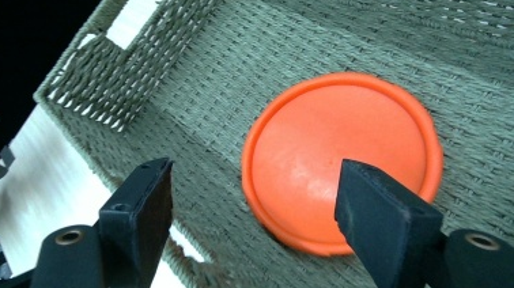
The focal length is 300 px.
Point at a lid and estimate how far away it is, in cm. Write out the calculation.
Pixel: (344, 116)
Edge pixels: (254, 213), (420, 105)
Apparent size = √((420 − 254)² + (213 − 105)²) = 198 px
Physical size ≈ 14.8 cm
Depth = focal length × physical size ÷ apparent size = 300 × 14.8 ÷ 198 = 22.4 cm
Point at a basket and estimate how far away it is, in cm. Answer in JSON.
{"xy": [165, 98], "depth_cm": 36.1}
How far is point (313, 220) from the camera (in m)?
0.227
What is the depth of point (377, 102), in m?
0.232
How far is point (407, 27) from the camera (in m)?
0.253
